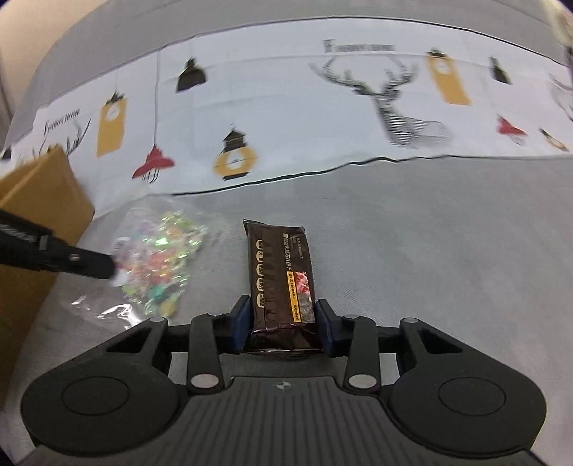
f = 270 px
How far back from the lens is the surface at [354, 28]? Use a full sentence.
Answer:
From where the picture was taken, the surface at [354, 28] is about 0.35 metres away.
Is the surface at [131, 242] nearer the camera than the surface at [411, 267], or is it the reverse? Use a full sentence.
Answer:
For the surface at [131, 242] versus the surface at [411, 267], closer to the camera is the surface at [411, 267].
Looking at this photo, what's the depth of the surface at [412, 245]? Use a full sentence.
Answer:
The camera's distance to the surface at [412, 245] comes out to 0.20 metres.
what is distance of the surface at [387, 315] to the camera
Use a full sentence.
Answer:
The surface at [387, 315] appears at a camera distance of 0.16 metres.
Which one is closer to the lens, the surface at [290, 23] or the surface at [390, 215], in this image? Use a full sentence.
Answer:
Between the surface at [290, 23] and the surface at [390, 215], the lens is nearest to the surface at [390, 215].
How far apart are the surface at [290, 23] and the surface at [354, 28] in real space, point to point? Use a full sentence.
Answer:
The 3D distance between the surface at [290, 23] and the surface at [354, 28] comes to 0.11 metres.
